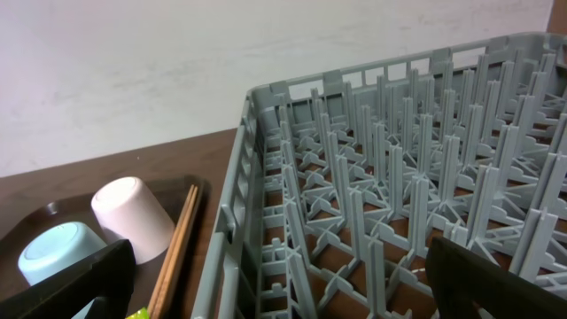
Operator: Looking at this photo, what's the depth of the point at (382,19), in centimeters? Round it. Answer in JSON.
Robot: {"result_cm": 53}
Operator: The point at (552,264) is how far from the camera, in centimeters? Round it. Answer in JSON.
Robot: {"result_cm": 22}
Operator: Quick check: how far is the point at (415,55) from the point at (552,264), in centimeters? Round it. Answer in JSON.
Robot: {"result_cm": 33}
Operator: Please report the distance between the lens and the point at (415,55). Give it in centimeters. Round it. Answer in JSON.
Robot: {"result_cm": 45}
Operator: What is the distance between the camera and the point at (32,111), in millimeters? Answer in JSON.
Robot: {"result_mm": 573}
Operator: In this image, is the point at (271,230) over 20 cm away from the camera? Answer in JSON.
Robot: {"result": true}
